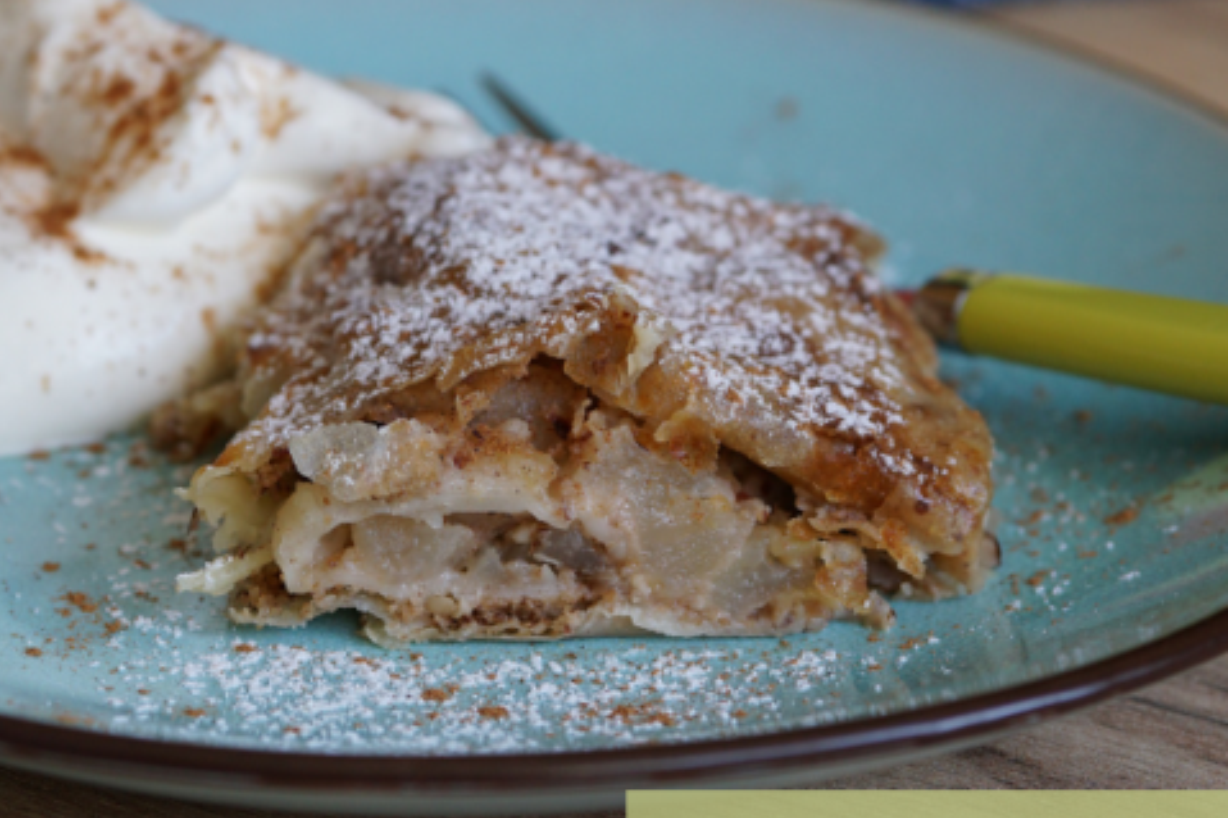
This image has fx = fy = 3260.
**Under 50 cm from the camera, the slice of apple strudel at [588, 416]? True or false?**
True.

